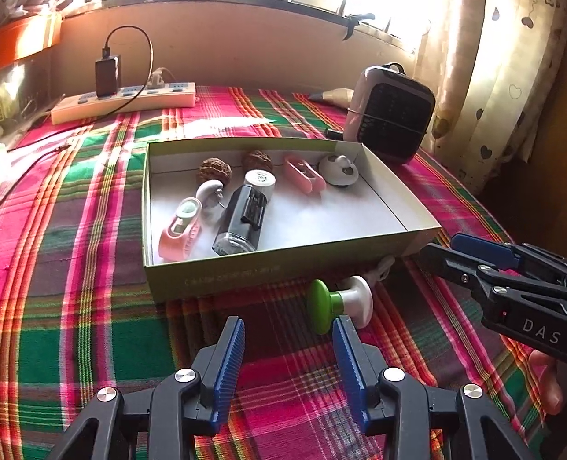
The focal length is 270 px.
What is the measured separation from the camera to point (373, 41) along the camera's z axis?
0.548m

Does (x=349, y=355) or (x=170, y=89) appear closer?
(x=349, y=355)

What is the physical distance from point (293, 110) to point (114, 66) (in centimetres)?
32.3

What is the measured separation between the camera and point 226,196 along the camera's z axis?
0.233 meters

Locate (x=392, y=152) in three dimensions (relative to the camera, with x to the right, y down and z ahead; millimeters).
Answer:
(154, -113, 356)

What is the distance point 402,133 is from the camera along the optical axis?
33.6cm

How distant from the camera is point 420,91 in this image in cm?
29.9

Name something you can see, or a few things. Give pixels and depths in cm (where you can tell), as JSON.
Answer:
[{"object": "plaid cloth", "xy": [46, 308]}, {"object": "green-and-white knob", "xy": [338, 305], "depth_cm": 15.0}, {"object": "box", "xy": [279, 270], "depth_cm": 16.9}]

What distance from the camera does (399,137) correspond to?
1.116 ft

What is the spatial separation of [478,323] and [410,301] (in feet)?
0.272

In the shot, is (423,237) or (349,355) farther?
(423,237)

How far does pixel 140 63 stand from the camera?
44.6 cm

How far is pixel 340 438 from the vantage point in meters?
0.113

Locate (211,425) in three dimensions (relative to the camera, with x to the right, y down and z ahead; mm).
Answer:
(-21, 54, 60)

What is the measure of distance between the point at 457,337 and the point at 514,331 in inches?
4.47

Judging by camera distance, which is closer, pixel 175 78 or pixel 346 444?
pixel 346 444

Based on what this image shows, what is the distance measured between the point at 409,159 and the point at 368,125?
0.086m

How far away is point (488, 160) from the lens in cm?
74.0
